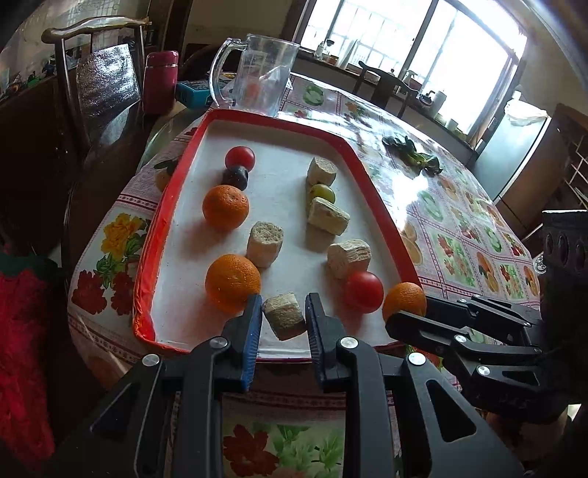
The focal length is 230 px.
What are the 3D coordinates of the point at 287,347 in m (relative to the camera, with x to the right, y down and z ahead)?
(0.003, 0.069, 0.137)

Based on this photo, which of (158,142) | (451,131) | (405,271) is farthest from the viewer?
(451,131)

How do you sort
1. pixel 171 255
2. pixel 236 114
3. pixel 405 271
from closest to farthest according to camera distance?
1. pixel 171 255
2. pixel 405 271
3. pixel 236 114

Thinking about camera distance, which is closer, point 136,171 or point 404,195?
point 136,171

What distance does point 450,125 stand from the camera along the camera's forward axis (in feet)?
4.244

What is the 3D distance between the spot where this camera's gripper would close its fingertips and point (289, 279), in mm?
41

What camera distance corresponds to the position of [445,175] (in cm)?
47.7

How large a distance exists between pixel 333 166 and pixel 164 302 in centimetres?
22.4

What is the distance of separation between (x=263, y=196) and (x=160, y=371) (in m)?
0.186

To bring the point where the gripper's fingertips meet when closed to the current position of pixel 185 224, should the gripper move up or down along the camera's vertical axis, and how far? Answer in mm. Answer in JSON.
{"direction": "up", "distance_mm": 49}

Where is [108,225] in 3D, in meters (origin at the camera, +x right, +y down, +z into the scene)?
(-0.152, -0.014, 0.155)

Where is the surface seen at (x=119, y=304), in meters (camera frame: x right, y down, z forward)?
(-0.113, 0.044, 0.124)

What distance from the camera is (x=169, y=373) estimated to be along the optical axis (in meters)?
0.065

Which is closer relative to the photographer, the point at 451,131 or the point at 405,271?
the point at 405,271

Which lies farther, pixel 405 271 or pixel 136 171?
pixel 136 171

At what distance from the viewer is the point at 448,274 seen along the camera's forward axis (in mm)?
239

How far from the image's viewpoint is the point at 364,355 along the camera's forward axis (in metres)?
0.071

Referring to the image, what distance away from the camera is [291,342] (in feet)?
0.460

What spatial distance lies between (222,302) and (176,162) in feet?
0.589

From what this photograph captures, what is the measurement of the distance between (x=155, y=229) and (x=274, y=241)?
0.264 feet

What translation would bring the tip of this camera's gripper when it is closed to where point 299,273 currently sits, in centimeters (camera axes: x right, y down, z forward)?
(1.4, -1.0, 4.7)

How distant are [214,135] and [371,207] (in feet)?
0.718

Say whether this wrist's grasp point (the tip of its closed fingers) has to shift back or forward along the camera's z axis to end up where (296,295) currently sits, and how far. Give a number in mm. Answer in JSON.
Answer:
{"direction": "forward", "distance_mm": 33}

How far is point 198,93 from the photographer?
309mm

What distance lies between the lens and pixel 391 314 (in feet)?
0.421

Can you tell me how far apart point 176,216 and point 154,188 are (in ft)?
0.161

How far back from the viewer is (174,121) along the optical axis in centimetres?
29.1
